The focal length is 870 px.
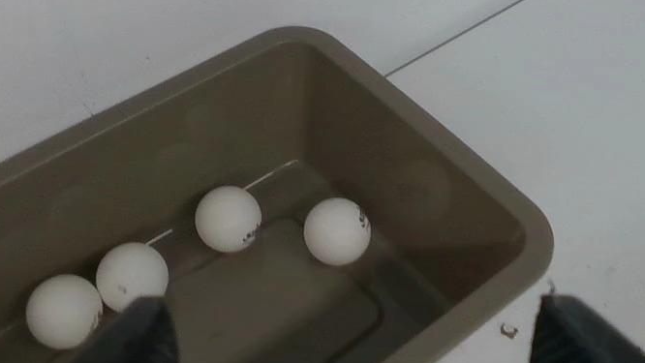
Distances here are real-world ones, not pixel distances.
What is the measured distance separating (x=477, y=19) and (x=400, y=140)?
0.231 metres

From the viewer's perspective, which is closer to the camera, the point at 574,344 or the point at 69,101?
the point at 574,344

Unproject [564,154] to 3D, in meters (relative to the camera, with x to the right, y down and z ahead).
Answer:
(0.165, -0.019, 0.596)

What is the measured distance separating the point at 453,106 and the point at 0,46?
0.321 m

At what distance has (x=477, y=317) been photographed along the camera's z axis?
0.410m

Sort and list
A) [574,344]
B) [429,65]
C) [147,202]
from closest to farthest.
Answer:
1. [574,344]
2. [147,202]
3. [429,65]

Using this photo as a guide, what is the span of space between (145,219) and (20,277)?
0.078 m

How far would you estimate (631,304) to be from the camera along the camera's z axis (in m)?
0.520

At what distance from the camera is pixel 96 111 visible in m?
0.493

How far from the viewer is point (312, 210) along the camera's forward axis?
0.521 meters

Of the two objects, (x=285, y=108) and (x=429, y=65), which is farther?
(x=429, y=65)

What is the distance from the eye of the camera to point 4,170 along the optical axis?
45.9 cm

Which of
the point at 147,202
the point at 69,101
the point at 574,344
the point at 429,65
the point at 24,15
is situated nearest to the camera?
the point at 574,344

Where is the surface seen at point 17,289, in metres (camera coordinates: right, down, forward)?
(-0.170, 0.060, 0.495)

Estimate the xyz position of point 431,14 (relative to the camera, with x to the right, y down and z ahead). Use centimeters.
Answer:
(8.1, -12.5, 64.6)

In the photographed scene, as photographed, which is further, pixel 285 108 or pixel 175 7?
pixel 285 108

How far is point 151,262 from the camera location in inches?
19.40

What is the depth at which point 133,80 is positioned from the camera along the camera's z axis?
49.6 centimetres

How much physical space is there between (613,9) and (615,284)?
26.9 centimetres

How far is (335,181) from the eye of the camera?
0.568 metres

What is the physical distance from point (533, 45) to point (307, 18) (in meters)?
0.205

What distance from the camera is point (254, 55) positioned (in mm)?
517

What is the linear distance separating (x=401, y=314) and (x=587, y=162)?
0.180 m
